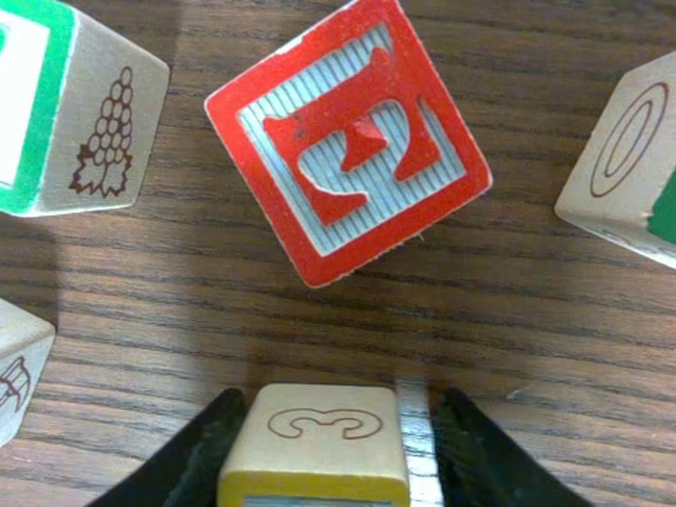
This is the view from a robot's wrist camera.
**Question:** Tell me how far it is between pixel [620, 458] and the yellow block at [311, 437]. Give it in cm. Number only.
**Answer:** 6.8

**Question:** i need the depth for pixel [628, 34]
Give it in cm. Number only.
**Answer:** 8.4

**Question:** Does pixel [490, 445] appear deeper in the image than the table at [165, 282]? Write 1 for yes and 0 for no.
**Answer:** 0

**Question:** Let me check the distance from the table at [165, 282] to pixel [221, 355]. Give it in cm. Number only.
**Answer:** 2.0

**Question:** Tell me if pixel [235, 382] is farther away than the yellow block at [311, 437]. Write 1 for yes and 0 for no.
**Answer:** 1

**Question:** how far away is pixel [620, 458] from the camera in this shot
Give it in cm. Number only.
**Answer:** 9.6

